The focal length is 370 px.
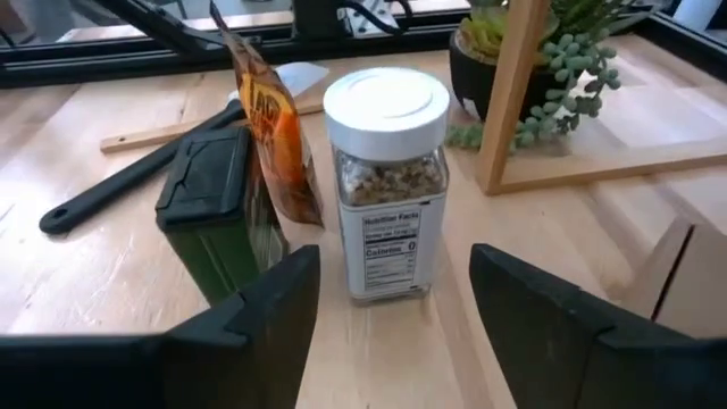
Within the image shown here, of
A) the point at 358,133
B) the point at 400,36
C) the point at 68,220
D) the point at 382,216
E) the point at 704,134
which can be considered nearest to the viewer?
the point at 358,133

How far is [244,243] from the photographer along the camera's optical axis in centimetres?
14.1

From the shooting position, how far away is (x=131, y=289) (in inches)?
7.98

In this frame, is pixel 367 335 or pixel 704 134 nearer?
pixel 367 335

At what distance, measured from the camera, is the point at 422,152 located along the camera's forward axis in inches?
4.86

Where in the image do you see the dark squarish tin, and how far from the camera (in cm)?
(218, 210), 13.0 cm

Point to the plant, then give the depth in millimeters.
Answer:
(545, 57), 245 millimeters

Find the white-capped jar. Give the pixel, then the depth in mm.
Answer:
(387, 181), 131 mm

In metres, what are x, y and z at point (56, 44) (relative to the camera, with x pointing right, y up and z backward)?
(-0.353, 0.183, -0.423)

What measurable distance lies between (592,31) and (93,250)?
0.352 metres

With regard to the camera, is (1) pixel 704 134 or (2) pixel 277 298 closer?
(2) pixel 277 298

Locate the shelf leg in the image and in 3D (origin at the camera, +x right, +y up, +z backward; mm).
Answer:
(517, 92), at (81, 58, -193)

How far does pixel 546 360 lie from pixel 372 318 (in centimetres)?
12.0

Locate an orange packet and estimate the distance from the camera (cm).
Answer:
(273,143), 19.2 cm

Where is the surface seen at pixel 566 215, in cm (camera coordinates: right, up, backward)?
(12.6, -0.7, -22.7)

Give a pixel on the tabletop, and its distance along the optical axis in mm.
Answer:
[102,273], 211 mm

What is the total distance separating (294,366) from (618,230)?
215 millimetres

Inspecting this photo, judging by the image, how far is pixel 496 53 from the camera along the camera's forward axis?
0.808 feet

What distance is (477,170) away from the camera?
9.74 inches

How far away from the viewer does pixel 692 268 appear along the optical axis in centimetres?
13.6

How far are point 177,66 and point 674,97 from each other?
48.1 centimetres

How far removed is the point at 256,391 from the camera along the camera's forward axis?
6.0 cm

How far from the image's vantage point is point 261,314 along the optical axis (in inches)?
2.58
